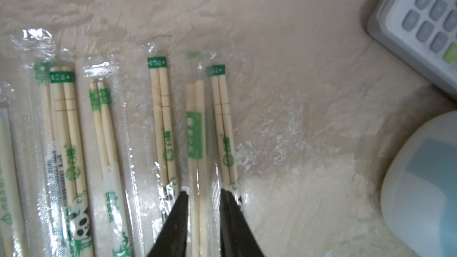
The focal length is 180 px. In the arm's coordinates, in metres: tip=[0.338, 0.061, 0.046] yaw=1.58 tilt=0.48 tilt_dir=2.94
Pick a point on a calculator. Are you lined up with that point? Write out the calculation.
Calculator: pixel (420, 18)
Going straight down, the gripper lands at: (201, 183)
Offset right in the image: about 0.132 m
Offset up in the image: about 0.099 m
Image right, in the arm's axes = (cos(yaw), sin(yaw)) = (cos(1.58), sin(1.58)) = (-0.009, 1.000)
Image up, in the arm's axes = (-sin(yaw), cos(yaw)) = (-1.000, -0.009)
Move = offset right * image right + offset up * image up = 0.132 * (-0.009, 1.000) + 0.099 * (-1.000, -0.009) = (-0.100, 0.131) m
Target = tip + move = (0.338, 0.061) + (-0.100, 0.131) = (0.238, 0.192) m
Length of the move = sqrt((-0.100)^2 + 0.131^2) = 0.165 m
Lined up (within 0.02 m)? 0.165 >= 0.02, so no
